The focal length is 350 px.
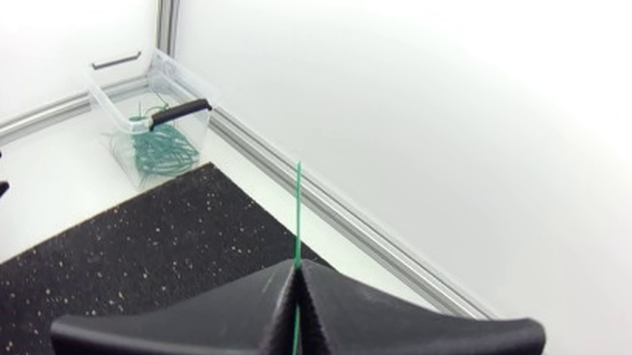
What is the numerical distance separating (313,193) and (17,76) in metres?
0.717

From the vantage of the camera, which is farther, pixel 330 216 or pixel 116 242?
pixel 330 216

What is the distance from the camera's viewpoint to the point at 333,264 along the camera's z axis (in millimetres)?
593

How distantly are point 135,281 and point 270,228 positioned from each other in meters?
0.247

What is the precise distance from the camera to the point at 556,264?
443mm

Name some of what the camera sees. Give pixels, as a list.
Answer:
- tie (298, 231)

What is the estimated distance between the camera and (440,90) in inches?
18.57

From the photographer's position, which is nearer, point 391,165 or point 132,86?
point 391,165

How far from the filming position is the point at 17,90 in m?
0.571

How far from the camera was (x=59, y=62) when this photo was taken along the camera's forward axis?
2.061ft

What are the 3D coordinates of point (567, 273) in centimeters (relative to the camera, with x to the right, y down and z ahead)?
(39.5, 15.0, 43.4)

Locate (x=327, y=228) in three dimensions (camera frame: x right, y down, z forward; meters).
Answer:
(0.022, 0.096, 0.655)

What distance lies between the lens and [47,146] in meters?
0.608

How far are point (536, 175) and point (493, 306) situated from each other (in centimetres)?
26.2

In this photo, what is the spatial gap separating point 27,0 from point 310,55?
24.27 inches

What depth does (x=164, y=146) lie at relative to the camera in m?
0.611

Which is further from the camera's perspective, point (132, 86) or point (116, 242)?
point (132, 86)

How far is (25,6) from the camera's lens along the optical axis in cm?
48.0
